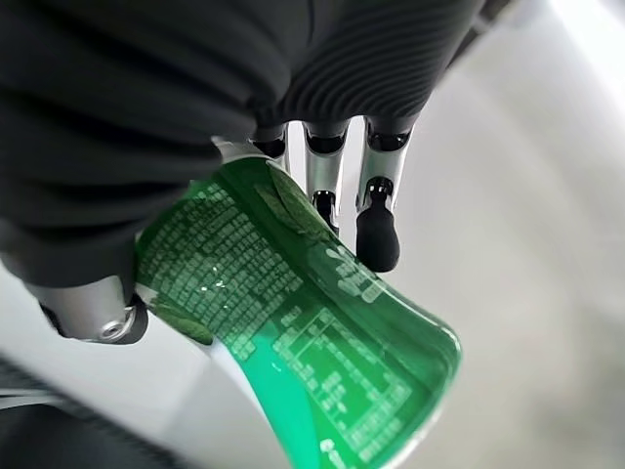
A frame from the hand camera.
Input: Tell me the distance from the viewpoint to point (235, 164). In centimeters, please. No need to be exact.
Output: 9 cm
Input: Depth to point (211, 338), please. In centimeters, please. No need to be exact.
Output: 8 cm
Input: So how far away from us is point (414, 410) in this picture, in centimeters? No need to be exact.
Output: 8 cm
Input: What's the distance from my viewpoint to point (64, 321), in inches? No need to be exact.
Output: 3 in
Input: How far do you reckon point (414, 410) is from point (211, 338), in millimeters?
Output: 55 mm
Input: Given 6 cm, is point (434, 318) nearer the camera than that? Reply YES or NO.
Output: NO
